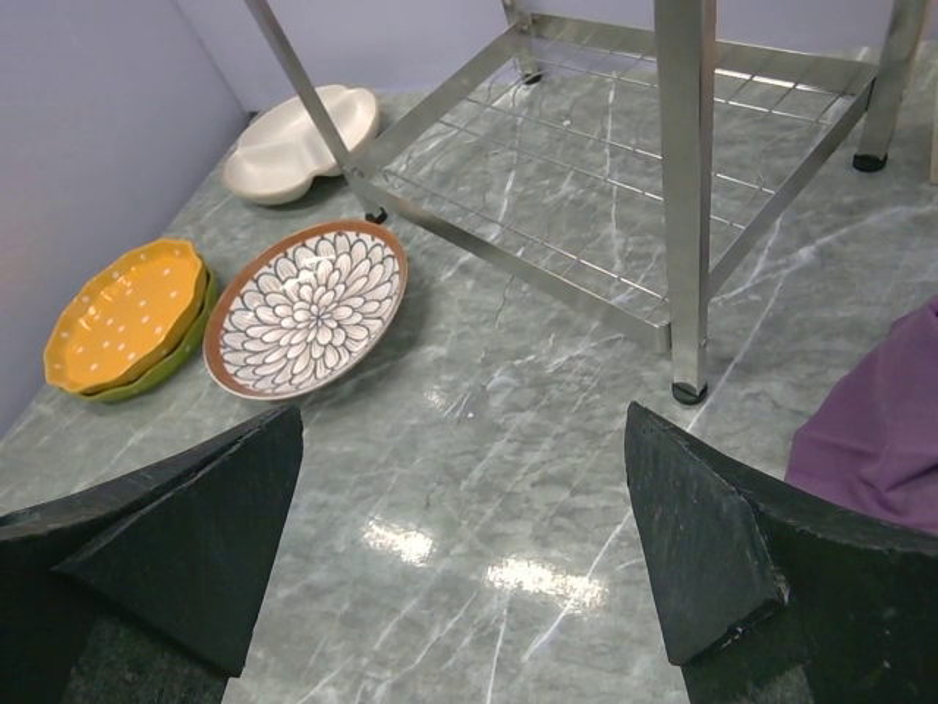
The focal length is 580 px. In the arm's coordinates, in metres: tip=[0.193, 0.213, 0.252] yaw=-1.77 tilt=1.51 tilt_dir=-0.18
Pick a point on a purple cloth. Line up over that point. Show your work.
Purple cloth: pixel (880, 424)
Where the gripper would land: (610, 615)
Gap right in the image ≈ 0.165 m
Gap up in the image ≈ 0.079 m
Image right, in the arm's axes = (cos(yaw), sin(yaw)) = (cos(-1.77), sin(-1.77)) = (-0.198, -0.980)
Image up, in the arm's axes = (-sin(yaw), cos(yaw)) = (0.980, -0.198)
Move = gap right × image right + gap up × image up = 0.165 × (-0.198, -0.980) + 0.079 × (0.980, -0.198) = (0.045, -0.177) m
New position = tip + move = (0.193, 0.213) + (0.045, -0.177) = (0.238, 0.036) m
Length of the move = √(0.045² + (-0.177)²) = 0.183 m
Already lined up (within 0.02 m)? 0.183 ≥ 0.02, so no
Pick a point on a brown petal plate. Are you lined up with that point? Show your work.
Brown petal plate: pixel (304, 310)
Where the gripper would land: (610, 615)
Gap right in the image ≈ -0.251 m
Gap up in the image ≈ 0.281 m
Image right, in the arm's axes = (cos(yaw), sin(yaw)) = (cos(-1.77), sin(-1.77)) = (-0.198, -0.980)
Image up, in the arm's axes = (-sin(yaw), cos(yaw)) = (0.980, -0.198)
Move = gap right × image right + gap up × image up = -0.251 × (-0.198, -0.980) + 0.281 × (0.980, -0.198) = (0.325, 0.190) m
New position = tip + move = (0.193, 0.213) + (0.325, 0.190) = (0.518, 0.403) m
Length of the move = √(0.325² + 0.190²) = 0.376 m
Lined up (within 0.02 m)? 0.376 ≥ 0.02, so no
